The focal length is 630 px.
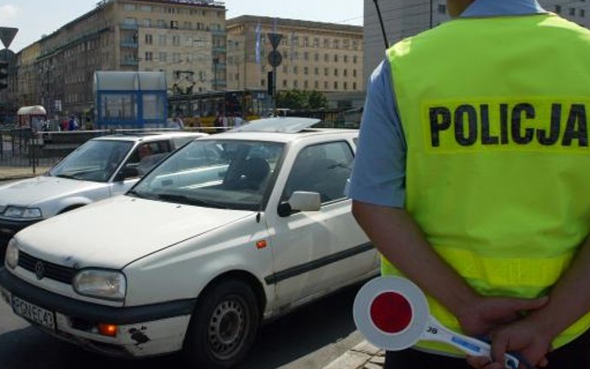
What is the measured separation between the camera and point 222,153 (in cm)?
528

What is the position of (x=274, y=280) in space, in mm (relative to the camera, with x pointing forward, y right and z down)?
(4428, -143, 678)

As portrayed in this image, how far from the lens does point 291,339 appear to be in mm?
4828

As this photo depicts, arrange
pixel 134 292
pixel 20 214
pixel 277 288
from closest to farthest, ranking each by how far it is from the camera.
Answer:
1. pixel 134 292
2. pixel 277 288
3. pixel 20 214

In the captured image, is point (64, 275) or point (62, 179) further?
point (62, 179)

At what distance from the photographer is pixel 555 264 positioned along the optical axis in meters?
1.46

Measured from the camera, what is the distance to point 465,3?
5.31 ft

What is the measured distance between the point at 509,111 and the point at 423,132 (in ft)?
0.63

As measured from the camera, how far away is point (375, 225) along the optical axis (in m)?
1.56

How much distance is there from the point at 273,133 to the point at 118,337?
2339 mm

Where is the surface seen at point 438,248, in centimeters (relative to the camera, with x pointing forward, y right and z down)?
(154, 35, 15)

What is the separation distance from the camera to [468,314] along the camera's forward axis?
1469 millimetres

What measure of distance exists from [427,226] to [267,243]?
2.89 metres

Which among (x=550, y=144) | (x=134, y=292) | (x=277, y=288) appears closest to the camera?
(x=550, y=144)

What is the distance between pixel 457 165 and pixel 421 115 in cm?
14

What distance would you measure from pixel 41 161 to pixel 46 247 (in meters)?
18.4

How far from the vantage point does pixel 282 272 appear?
14.7 ft

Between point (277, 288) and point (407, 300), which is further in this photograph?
point (277, 288)

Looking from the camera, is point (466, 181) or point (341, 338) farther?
point (341, 338)

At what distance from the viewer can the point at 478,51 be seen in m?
1.47

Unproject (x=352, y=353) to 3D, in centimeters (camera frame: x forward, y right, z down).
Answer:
(417, 38, 111)

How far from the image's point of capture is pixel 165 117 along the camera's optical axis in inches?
967

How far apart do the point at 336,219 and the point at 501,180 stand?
142 inches
